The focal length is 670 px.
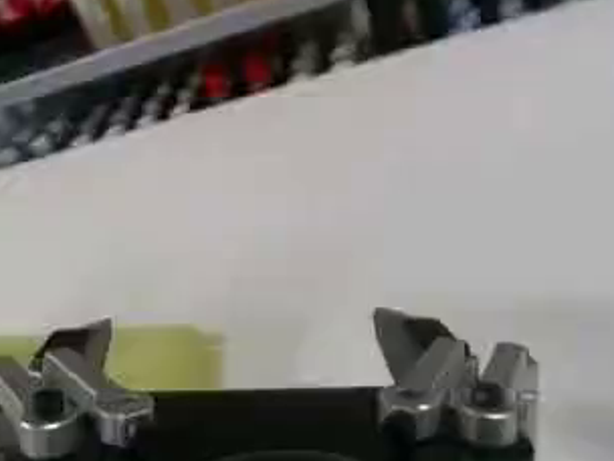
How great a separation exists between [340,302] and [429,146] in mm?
131

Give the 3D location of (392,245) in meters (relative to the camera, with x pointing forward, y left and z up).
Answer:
(0.350, -0.043, -0.007)

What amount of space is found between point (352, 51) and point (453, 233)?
83.7cm

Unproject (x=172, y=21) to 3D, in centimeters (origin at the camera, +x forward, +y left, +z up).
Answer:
(106.2, 22.1, 34.2)

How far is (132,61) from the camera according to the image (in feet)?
3.539

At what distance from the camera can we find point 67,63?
1.085 m

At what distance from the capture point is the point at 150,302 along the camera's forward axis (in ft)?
1.232

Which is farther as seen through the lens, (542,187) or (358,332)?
(542,187)

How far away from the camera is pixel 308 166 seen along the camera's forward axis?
0.440 meters

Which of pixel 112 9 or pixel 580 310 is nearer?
pixel 580 310

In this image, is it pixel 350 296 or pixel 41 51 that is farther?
pixel 41 51

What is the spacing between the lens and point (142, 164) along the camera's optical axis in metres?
0.526

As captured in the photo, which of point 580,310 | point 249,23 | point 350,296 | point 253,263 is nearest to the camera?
point 580,310

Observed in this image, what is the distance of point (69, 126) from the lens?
4.162ft

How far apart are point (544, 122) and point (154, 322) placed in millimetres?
247

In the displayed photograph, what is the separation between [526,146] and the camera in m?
0.380

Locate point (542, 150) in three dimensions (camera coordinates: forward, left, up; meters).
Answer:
(0.374, -0.125, 0.044)

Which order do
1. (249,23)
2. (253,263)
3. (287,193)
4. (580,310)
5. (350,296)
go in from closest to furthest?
(580,310), (350,296), (253,263), (287,193), (249,23)

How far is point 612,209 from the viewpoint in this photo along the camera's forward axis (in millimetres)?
322

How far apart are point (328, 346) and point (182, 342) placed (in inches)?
3.12

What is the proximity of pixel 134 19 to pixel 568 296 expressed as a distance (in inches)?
36.95

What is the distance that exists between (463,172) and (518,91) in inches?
3.40

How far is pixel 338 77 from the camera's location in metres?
0.529
